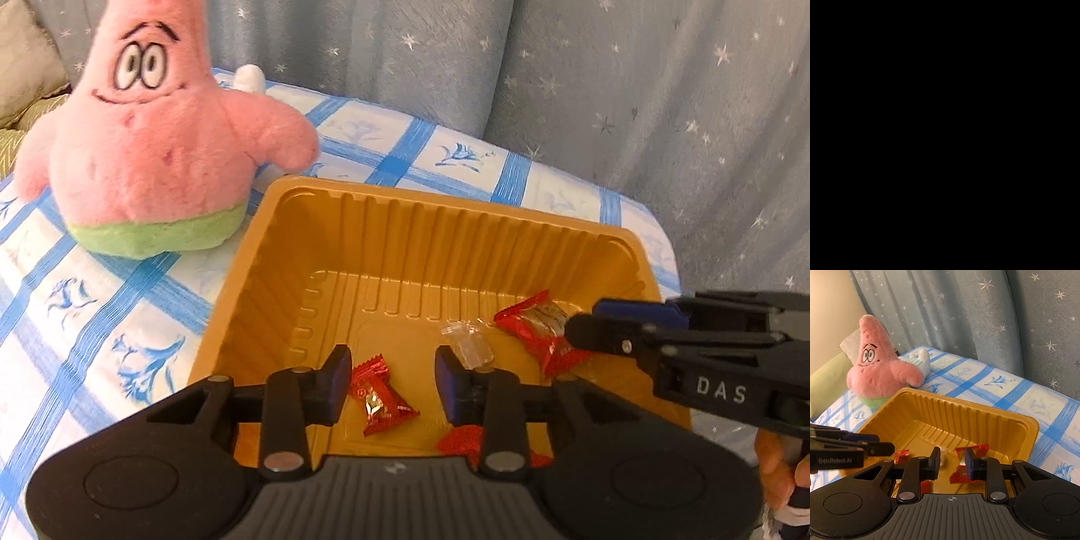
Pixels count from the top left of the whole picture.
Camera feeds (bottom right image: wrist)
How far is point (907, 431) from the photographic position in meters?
0.316

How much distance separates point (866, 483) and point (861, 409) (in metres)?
0.464

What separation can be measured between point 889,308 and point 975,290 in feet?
2.771

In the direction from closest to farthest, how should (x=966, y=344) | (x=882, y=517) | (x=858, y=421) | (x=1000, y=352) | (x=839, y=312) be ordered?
(x=882, y=517), (x=1000, y=352), (x=858, y=421), (x=966, y=344), (x=839, y=312)

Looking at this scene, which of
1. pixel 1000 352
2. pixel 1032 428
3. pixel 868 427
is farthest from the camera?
pixel 1000 352

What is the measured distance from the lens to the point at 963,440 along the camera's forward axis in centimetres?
25.7

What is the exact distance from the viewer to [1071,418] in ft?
0.693

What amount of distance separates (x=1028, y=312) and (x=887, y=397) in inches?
15.50

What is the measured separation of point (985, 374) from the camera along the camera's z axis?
391 millimetres

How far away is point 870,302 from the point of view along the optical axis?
1.071 meters

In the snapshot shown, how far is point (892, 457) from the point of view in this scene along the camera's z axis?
271 millimetres

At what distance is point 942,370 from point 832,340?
1404 mm

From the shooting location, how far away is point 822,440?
0.386 feet

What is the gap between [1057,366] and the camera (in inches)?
12.33

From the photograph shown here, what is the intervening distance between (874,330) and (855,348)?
1061mm

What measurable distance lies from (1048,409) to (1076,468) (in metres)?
0.125

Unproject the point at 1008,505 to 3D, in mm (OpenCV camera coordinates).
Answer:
(26, 40, 50)

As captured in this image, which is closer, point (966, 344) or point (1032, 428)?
point (1032, 428)

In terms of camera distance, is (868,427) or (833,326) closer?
(868,427)

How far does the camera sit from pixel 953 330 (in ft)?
1.895

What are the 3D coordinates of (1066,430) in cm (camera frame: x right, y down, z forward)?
(20.5, 4.0, 20.0)

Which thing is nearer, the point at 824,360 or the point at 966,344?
the point at 966,344

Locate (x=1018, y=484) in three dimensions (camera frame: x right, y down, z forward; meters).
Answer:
(0.038, 0.041, 0.066)
